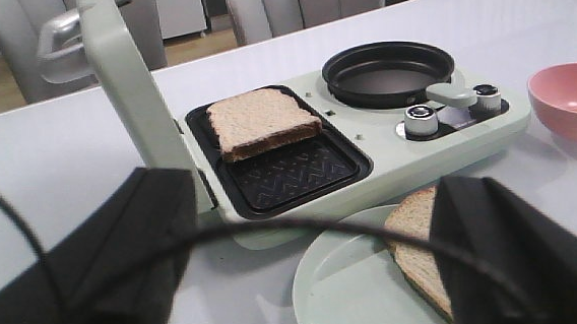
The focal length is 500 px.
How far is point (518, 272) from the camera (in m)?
0.081
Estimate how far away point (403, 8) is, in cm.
107.9
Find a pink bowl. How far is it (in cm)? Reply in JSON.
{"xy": [568, 91], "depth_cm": 61.3}
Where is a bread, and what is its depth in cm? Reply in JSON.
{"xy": [254, 122], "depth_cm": 53.8}
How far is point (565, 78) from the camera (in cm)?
61.5
